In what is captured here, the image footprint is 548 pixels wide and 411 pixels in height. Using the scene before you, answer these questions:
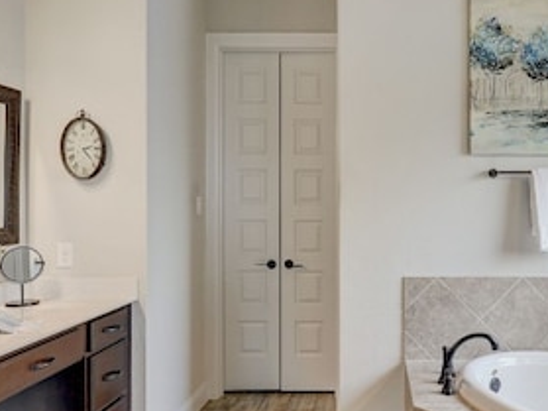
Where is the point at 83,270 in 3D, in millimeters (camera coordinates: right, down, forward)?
(-884, 312, 3088)

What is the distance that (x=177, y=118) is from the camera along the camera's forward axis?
3.45 m

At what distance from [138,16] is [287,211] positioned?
154 cm

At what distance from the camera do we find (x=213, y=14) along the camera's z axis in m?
4.03

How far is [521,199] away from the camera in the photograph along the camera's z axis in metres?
2.75

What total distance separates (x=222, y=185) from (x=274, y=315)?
92 cm

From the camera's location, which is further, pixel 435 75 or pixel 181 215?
pixel 181 215

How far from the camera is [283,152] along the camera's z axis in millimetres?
3984

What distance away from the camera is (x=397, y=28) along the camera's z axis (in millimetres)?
2857

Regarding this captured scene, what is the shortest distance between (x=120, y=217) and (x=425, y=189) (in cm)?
148

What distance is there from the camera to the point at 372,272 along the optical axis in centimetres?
290

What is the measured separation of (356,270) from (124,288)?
1.11 m

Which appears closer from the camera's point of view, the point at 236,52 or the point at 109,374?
the point at 109,374

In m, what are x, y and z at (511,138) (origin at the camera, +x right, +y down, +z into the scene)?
(1.15, -0.32, 2.73)

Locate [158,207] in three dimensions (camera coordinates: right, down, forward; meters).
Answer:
(-0.56, 0.01, 3.19)

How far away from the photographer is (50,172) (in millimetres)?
3124

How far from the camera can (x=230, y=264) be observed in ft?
13.3

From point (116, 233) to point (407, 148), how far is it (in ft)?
4.81

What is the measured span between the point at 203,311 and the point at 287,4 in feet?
6.71

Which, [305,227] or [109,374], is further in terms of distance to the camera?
[305,227]

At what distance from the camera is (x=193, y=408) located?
3.67m
